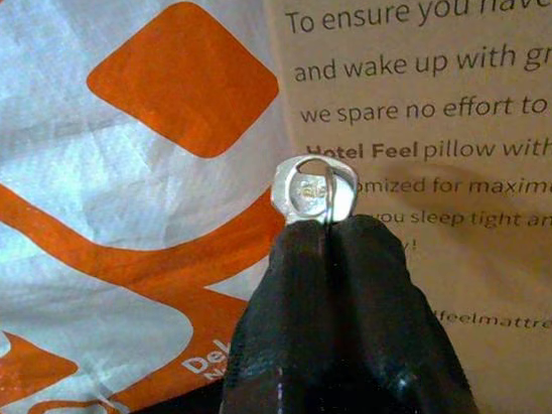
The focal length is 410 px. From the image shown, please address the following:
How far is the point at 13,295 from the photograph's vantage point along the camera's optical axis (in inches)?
8.38

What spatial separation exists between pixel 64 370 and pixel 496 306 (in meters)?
0.236

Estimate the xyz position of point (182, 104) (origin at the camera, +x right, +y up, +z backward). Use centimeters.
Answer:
(-3.8, 4.2, -16.5)

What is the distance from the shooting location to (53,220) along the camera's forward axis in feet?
0.620

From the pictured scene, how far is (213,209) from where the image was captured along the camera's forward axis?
0.636 feet

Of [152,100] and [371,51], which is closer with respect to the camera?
[371,51]

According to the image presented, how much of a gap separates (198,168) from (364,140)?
8.6 cm

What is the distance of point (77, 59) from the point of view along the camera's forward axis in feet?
0.487

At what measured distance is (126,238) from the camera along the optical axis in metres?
0.197

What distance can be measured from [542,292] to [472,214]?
0.046m

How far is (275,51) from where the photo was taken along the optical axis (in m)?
0.110

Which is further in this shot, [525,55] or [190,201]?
[190,201]

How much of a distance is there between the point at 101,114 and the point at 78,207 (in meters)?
0.048

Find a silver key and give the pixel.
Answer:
(315,188)

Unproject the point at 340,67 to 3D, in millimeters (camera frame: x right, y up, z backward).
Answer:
(17, 37, -107)

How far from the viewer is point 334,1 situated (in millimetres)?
97

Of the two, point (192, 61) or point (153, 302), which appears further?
point (153, 302)

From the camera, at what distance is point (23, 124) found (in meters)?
0.162
